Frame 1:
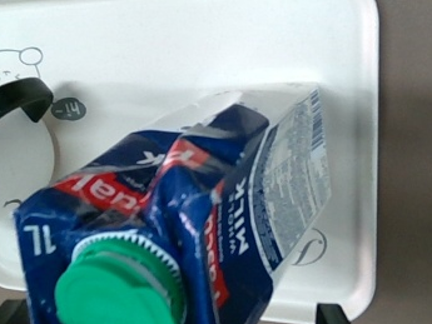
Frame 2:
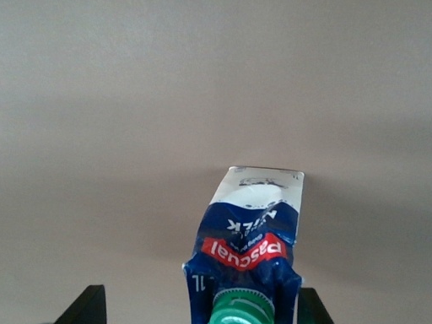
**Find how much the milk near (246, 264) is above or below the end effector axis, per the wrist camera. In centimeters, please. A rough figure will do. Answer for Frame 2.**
Up: 1 cm.

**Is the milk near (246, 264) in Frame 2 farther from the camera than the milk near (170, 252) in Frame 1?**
Yes.

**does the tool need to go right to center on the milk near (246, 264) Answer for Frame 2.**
Yes.

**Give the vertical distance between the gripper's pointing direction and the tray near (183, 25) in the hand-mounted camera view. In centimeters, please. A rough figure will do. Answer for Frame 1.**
Up: 11 cm.

